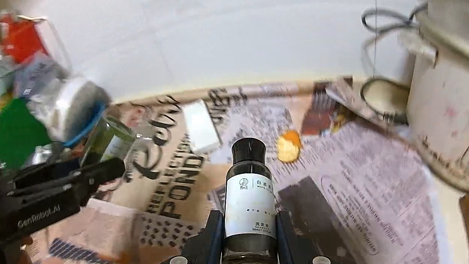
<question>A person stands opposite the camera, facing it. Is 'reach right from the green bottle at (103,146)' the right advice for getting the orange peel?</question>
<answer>no</answer>
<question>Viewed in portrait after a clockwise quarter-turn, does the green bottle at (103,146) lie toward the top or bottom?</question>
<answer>top</answer>
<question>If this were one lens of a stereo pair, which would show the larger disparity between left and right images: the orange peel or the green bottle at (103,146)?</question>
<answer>the green bottle</answer>
